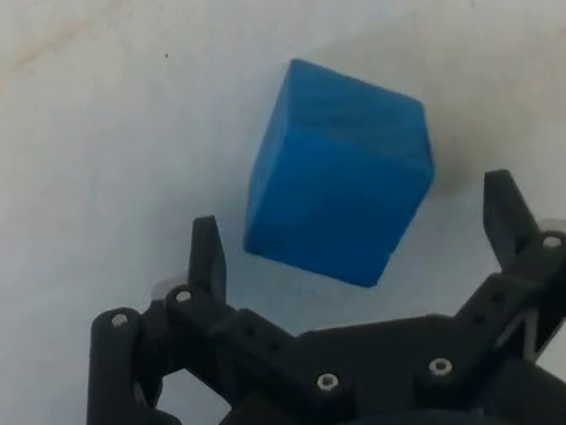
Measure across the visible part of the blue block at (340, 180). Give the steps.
Physical size: about 6.8 cm
Endpoints: (309, 271), (373, 85)
Size in pixels = sqrt((373 - 309)^2 + (271 - 85)^2) = 197 px
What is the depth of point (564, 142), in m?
0.276
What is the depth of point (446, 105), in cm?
26.9
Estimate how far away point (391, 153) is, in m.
0.230
